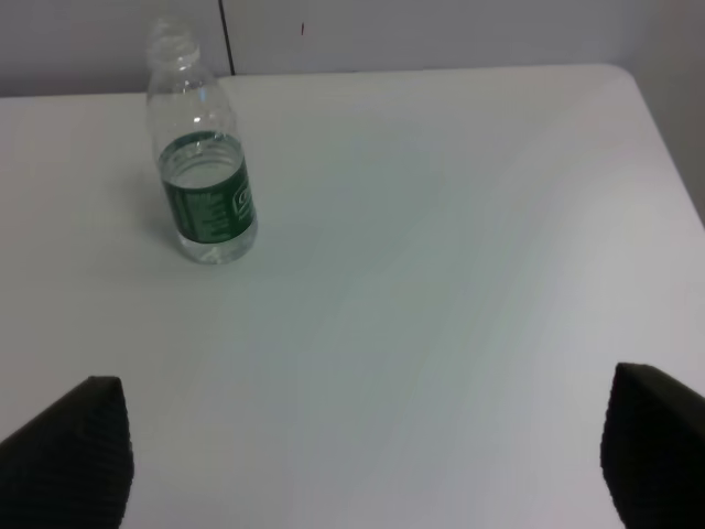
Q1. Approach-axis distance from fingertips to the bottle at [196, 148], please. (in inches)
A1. 12.9 in.

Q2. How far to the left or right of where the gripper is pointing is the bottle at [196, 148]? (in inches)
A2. 4.0 in to the left.

